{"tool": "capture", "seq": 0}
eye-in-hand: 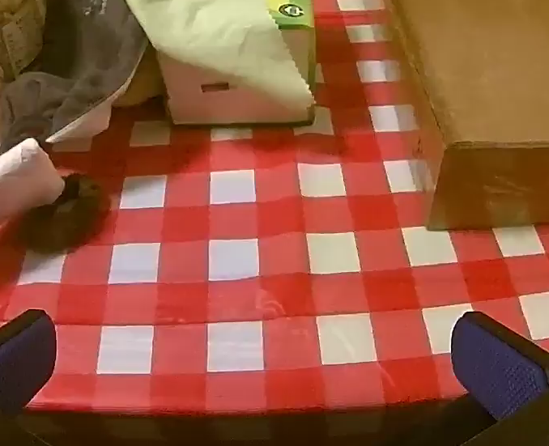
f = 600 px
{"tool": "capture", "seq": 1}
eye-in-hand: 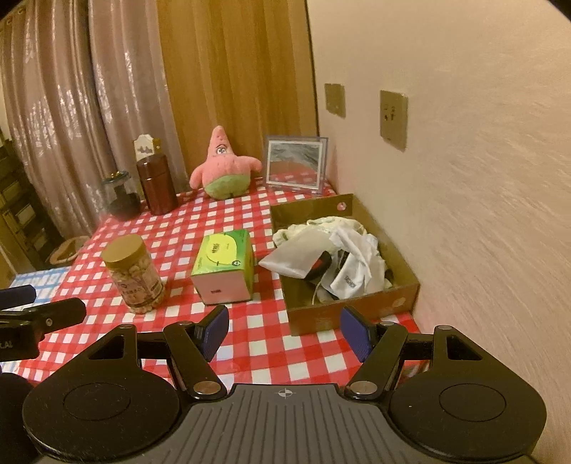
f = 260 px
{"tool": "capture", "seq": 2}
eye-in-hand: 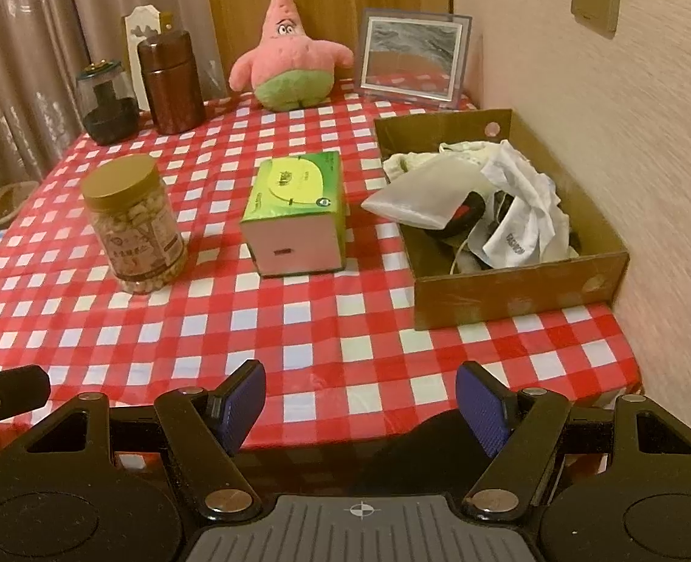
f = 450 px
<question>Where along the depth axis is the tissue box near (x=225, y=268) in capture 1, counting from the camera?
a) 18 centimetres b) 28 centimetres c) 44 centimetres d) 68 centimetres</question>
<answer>c) 44 centimetres</answer>
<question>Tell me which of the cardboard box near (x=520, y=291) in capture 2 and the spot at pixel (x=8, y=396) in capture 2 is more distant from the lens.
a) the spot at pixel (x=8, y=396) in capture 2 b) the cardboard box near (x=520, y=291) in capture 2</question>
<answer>b) the cardboard box near (x=520, y=291) in capture 2</answer>
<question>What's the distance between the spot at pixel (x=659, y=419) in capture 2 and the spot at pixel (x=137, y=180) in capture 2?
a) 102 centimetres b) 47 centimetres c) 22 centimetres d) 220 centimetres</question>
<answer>b) 47 centimetres</answer>
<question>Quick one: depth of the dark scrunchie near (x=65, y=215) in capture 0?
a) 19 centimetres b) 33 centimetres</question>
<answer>b) 33 centimetres</answer>
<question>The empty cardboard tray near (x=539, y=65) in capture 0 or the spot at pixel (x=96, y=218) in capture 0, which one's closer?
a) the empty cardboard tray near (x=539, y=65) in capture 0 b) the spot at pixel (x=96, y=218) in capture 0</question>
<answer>b) the spot at pixel (x=96, y=218) in capture 0</answer>
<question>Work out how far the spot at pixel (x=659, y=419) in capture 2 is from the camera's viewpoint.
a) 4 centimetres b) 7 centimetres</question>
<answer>b) 7 centimetres</answer>
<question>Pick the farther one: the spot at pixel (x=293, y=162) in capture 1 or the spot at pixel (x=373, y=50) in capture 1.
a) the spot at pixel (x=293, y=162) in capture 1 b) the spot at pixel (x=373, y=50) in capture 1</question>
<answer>a) the spot at pixel (x=293, y=162) in capture 1</answer>
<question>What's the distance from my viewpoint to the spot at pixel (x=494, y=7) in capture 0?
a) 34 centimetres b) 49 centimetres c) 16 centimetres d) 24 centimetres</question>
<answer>b) 49 centimetres</answer>
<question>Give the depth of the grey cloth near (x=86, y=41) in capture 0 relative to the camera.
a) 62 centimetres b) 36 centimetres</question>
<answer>b) 36 centimetres</answer>
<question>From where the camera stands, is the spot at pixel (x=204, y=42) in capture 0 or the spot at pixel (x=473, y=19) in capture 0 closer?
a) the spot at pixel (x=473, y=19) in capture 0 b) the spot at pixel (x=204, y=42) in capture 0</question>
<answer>b) the spot at pixel (x=204, y=42) in capture 0</answer>
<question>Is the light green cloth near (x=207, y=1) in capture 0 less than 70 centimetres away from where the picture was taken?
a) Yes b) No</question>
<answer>a) Yes</answer>
